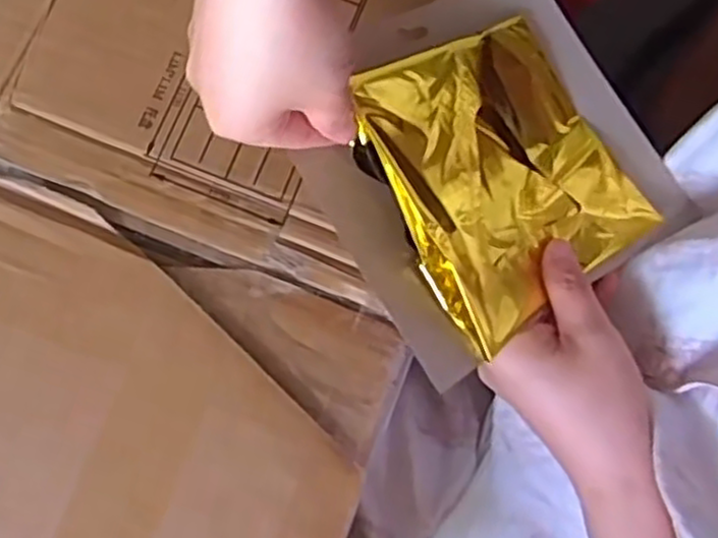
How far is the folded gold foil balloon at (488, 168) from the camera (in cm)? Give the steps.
Edge pixels: (356, 74), (528, 324)
Real span ≈ 14.8 cm
Apparent span = √((528 - 356)² + (324 - 74)²) = 303 px
Focal length ≈ 740 px
Depth = focal length · real span / apparent span = 740 · 14.8 / 303 = 36.1 cm
